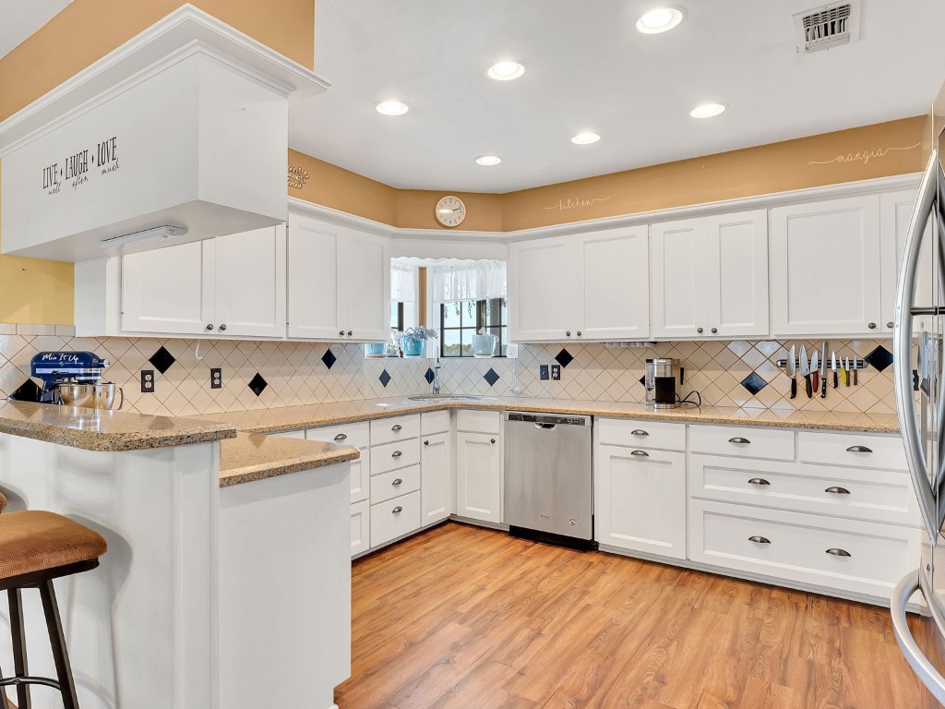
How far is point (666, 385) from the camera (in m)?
3.756
